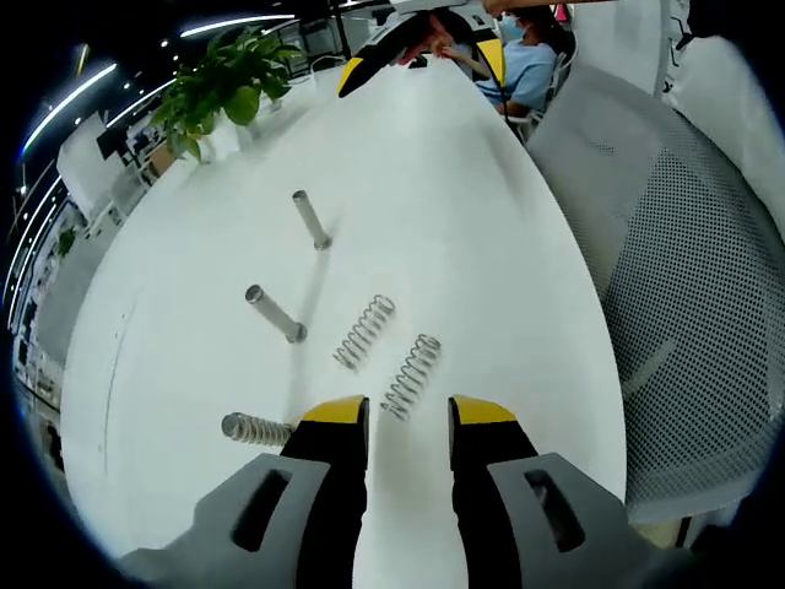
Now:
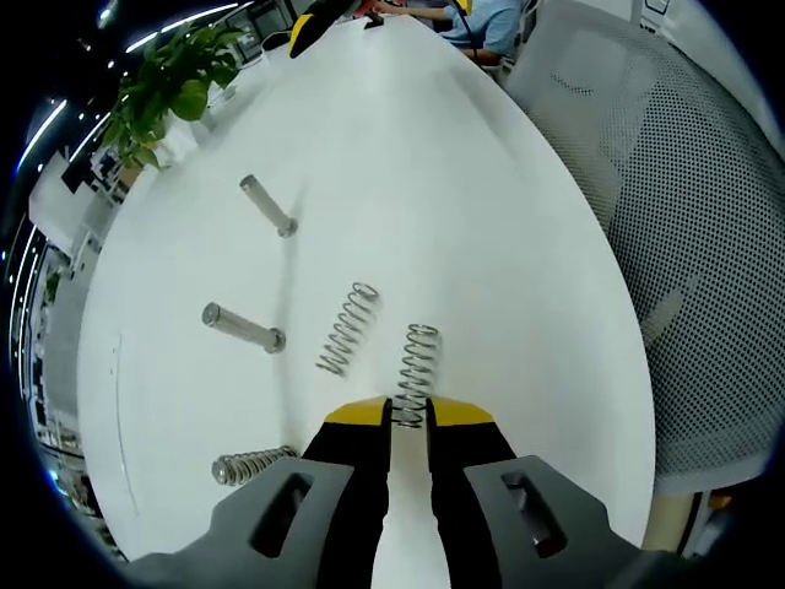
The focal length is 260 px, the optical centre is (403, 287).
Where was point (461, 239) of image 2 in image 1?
[470, 273]
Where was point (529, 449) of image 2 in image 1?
hidden
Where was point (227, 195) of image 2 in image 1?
[267, 201]
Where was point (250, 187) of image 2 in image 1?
[301, 200]
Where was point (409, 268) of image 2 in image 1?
[423, 290]
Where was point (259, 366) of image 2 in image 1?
[277, 351]
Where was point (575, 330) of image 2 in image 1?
[558, 358]
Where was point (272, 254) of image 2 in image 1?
[305, 262]
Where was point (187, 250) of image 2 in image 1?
[221, 243]
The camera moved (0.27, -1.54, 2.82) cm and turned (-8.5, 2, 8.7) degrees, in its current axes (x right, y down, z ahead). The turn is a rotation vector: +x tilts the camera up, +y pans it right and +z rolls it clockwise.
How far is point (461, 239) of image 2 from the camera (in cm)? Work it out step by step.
Same point in image 1: (470, 273)
Lens distortion: small
Corrected for the turn = (470, 273) rotated by (8.5, -2, -8.7) degrees = (456, 225)
Parallax in y = 225 - 239 = -14 px
Pixels from centre = 225 - 287 = -62 px
Depth = (focal length · move down - pixels from centre · move ahead) / parallax = (260 · (-1.54) - (-62) · 2.82) / (-14) = (-400.4 - (-174.84)) / (-14) = -225.56 / (-14) = 16.1 cm
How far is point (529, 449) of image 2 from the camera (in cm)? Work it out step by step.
Same point in image 1: hidden, so can't triangulate
Estimated depth ≈ 10.3 cm
